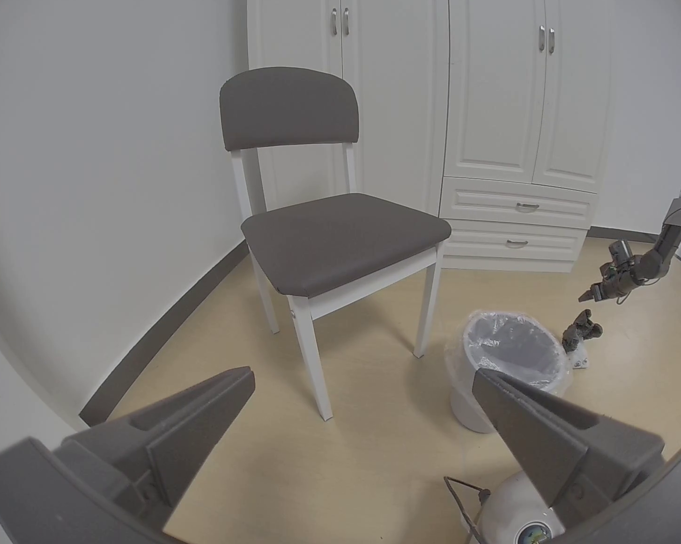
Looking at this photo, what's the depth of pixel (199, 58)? 72.2 cm, roughly.
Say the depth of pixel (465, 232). About 98.7 cm.
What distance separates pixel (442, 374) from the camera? Pixel (442, 374) sits about 64.9 cm away.
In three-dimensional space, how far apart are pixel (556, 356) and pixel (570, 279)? 91.1 cm
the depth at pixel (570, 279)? Roughly 92.8 cm from the viewpoint.
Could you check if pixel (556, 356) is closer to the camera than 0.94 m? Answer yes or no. Yes
